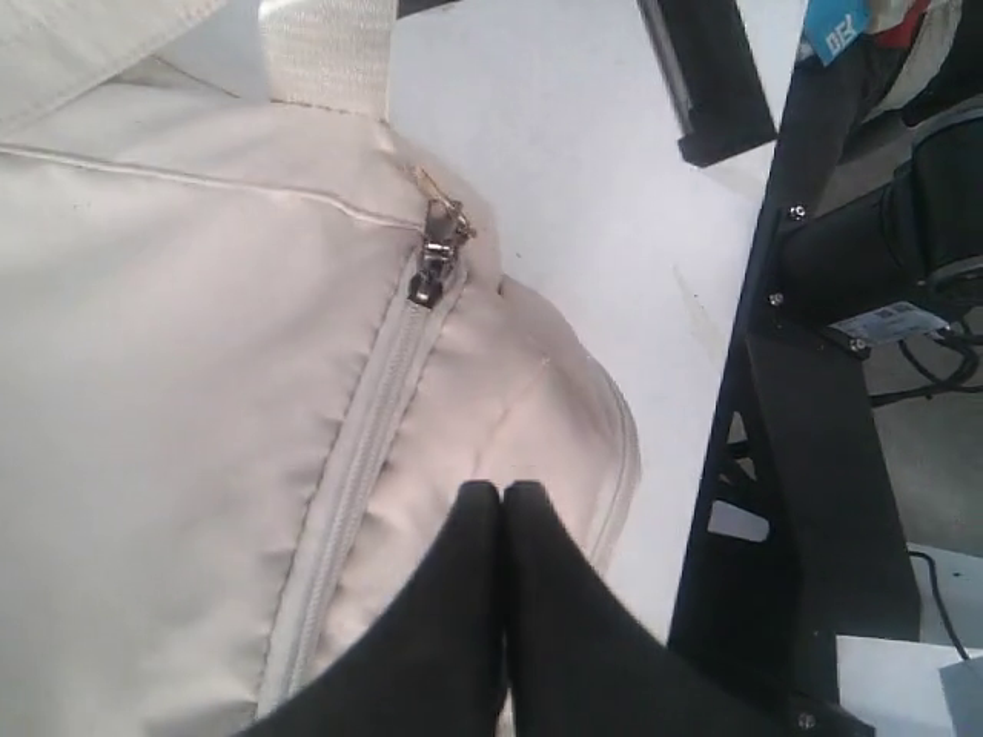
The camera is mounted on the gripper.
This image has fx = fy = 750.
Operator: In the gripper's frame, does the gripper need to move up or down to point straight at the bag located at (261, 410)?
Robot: down
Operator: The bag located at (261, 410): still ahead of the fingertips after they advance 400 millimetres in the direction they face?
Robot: no
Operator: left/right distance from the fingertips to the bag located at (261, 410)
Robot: left 86 millimetres
